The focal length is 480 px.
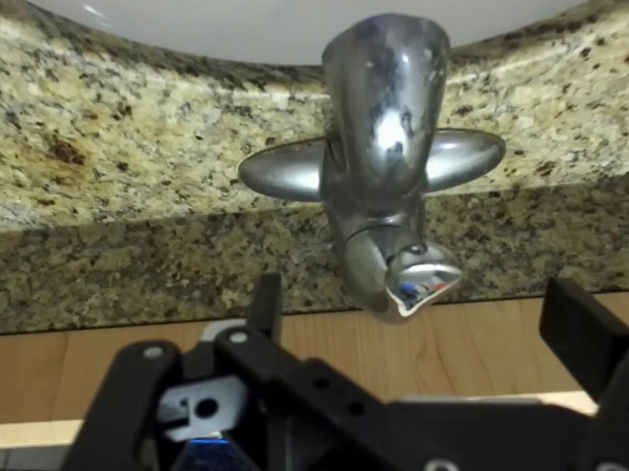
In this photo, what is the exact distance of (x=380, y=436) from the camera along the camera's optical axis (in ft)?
0.247

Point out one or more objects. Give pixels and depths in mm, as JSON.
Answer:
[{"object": "short lever", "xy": [388, 281], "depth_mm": 163}, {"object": "tap", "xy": [376, 190], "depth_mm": 194}, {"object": "darker stone strip", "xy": [104, 269], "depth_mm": 332}]

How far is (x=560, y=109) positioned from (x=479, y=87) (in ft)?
0.165

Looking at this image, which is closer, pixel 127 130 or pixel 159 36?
pixel 159 36

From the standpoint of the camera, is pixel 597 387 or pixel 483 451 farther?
pixel 597 387

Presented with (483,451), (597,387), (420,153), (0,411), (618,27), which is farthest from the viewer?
(0,411)

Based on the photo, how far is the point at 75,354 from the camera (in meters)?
0.304

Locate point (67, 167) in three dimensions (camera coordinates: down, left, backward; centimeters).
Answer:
(-4.1, 14.8, -29.3)

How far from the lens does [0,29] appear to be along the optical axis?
209 millimetres

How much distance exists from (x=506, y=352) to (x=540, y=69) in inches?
6.05

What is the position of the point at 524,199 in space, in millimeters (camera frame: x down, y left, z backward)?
(-24, -140, -316)

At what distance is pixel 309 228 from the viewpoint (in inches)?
12.93

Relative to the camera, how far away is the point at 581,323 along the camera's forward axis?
135 millimetres

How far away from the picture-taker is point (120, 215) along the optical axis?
1.122 ft

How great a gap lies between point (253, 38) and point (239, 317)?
0.546 feet

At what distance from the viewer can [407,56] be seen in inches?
5.60

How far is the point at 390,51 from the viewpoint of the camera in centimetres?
14.2

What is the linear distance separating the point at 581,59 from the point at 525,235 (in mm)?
118
